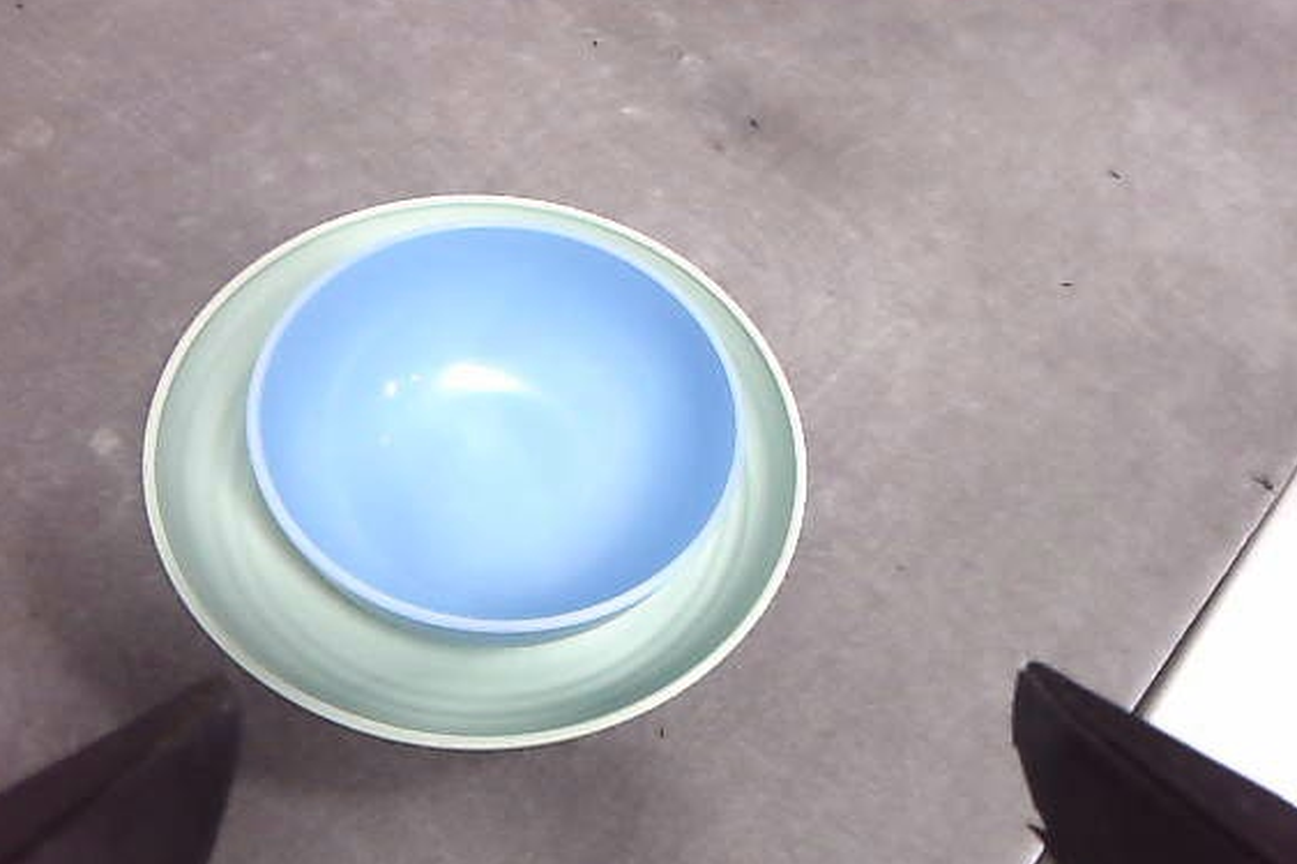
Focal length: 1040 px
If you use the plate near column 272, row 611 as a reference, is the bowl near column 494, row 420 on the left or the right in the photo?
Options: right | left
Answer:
right
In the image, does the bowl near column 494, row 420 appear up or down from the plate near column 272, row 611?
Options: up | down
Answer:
up
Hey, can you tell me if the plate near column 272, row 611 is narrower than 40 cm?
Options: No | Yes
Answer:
Yes
